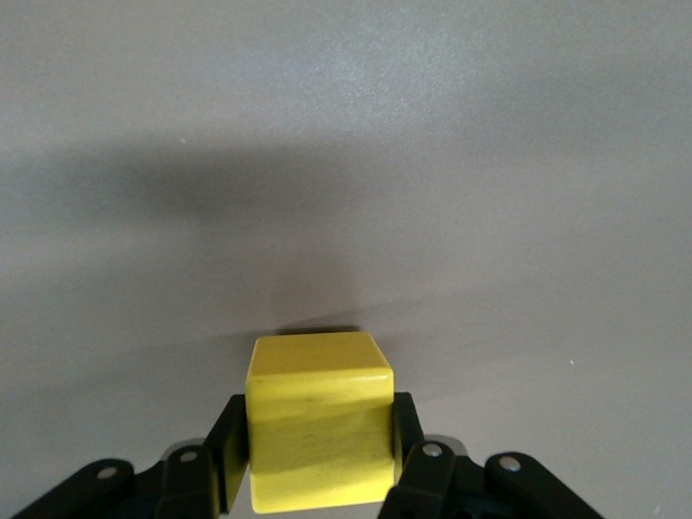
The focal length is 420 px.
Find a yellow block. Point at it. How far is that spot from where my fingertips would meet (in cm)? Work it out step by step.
Where the fingertips would meet: at (321, 413), depth ≈ 16.4 cm
Yellow block: at (318, 388), depth ≈ 13.7 cm
Ahead = object depth − fingertip depth = 13.7 − 16.4 = -2.7 cm
Right of the fingertips ≈ 0.1 cm
Down from the fingertips ≈ -1.8 cm
Total distance = √(ahead² + right² + down²) = √((-2.7)² + 0.1² + (-1.8)²) = 3.2 cm
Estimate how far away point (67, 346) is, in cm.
18.1
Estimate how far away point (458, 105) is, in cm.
17.2
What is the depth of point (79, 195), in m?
0.164
